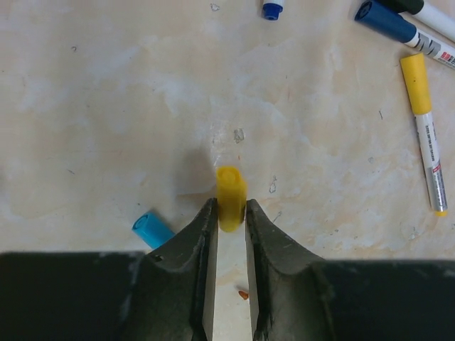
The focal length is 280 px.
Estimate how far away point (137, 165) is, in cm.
13.3
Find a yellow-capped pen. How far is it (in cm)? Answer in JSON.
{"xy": [424, 128], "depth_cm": 19.3}
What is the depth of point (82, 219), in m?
0.13
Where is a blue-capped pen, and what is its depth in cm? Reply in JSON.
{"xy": [398, 24], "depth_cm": 15.9}
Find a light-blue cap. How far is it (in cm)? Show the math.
Pixel: (153, 229)
Opposite edges: (143, 240), (161, 222)
Span in the image = √((161 − 143)² + (240 − 222)²) = 25 px
True span ≈ 1.2 cm
Depth = focal length × true span ÷ span in the image = 280 × 1.2 ÷ 25 = 13.4 cm
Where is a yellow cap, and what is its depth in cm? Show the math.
Pixel: (231, 199)
Opposite edges: (231, 166), (231, 231)
Span in the image = 231 − 166 = 65 px
True span ≈ 3.4 cm
Depth = focal length × true span ÷ span in the image = 280 × 3.4 ÷ 65 = 14.6 cm
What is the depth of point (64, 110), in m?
0.12
